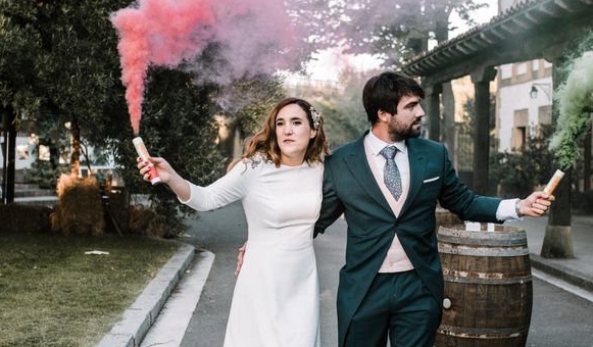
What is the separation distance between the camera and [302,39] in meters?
12.9

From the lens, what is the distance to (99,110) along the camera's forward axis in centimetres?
1091

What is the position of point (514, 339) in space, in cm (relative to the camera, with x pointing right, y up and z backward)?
(158, -120, -566)

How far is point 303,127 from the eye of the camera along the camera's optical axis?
400 centimetres

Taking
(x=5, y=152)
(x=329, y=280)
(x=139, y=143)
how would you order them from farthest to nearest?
1. (x=5, y=152)
2. (x=329, y=280)
3. (x=139, y=143)

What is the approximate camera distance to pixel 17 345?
5.94m

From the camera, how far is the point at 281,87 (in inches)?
508

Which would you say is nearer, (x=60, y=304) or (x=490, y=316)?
(x=490, y=316)

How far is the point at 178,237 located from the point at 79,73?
466cm

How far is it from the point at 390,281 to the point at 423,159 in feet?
2.09

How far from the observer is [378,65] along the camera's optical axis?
106ft

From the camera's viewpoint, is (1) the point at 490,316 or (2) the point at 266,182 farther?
(1) the point at 490,316

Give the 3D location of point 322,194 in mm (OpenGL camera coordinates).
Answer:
(131, -107, -4025)

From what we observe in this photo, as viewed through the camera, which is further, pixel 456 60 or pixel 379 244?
pixel 456 60

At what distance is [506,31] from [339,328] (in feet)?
33.1

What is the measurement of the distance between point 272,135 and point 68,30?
7.42m

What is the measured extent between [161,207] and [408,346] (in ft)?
33.0

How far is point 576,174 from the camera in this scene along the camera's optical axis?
72.4 ft

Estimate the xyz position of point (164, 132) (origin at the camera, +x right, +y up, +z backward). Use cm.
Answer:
(-193, 61, -1165)

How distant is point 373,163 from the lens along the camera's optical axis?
398cm

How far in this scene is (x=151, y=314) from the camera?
7.59m

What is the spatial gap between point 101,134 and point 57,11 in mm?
1839

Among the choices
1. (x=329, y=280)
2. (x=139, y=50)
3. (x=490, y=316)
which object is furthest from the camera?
(x=329, y=280)
